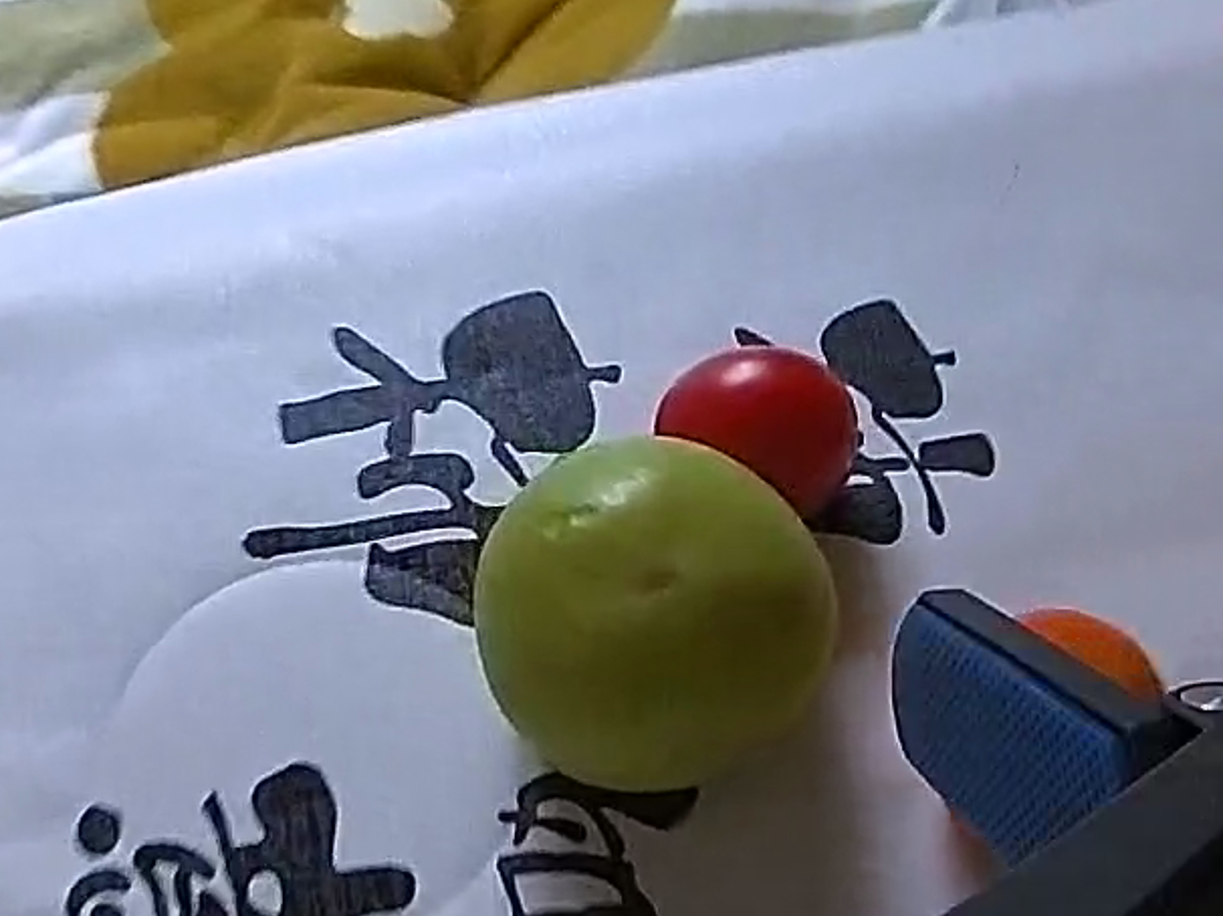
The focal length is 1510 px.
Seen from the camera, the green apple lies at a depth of 196 mm.
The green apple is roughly 49 mm across.
